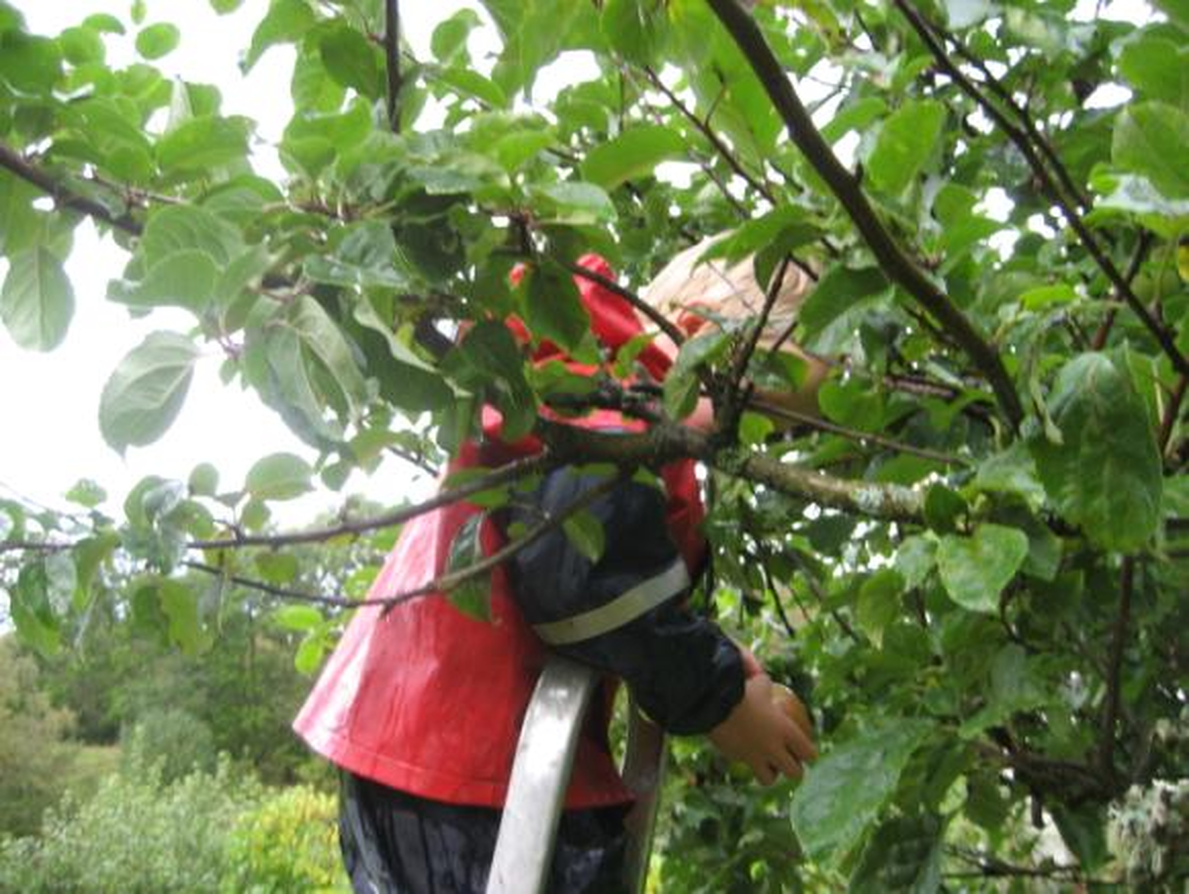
Width-wise, the child located at (486, 674) comes in at 1 ft.
